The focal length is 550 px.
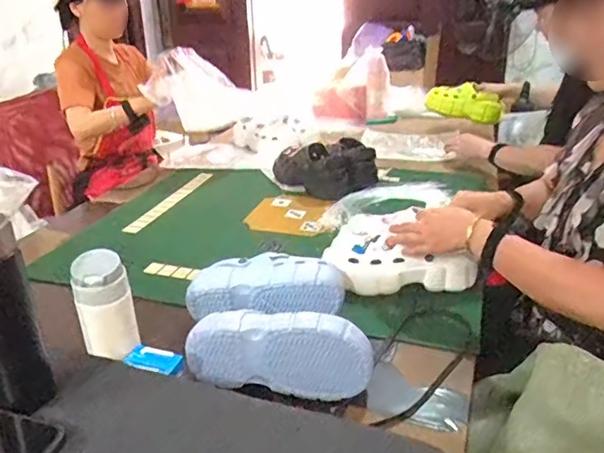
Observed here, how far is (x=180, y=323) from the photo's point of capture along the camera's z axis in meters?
0.897

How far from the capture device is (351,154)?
1.525 m

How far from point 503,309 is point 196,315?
1.916ft

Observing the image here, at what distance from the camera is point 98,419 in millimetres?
567

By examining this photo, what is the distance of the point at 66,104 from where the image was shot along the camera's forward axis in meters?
1.695

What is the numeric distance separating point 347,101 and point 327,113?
0.099 metres

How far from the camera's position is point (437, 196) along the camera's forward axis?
1394mm

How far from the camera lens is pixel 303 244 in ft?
3.880

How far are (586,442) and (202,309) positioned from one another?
1.838 ft

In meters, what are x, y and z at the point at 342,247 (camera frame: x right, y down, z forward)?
(0.077, 0.039, 1.041)

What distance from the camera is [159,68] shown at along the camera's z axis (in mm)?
1569

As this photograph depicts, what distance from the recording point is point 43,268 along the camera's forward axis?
46.82 inches

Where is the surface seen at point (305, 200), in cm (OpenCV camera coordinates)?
(1.0, -6.8, 141.3)

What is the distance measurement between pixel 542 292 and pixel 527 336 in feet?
0.831

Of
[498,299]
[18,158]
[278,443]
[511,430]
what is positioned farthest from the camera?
[18,158]

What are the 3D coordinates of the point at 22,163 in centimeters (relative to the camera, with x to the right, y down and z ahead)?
(-92.5, -20.9, 182.0)

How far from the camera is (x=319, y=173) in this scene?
146.0cm

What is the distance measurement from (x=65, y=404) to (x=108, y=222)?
79.0cm

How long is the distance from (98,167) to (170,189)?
0.453 metres

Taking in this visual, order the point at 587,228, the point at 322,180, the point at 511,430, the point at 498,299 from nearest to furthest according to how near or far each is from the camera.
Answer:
1. the point at 511,430
2. the point at 587,228
3. the point at 498,299
4. the point at 322,180

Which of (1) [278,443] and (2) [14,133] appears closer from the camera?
(1) [278,443]

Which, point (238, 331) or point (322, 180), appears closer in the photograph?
point (238, 331)

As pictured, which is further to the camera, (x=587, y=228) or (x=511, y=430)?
(x=587, y=228)
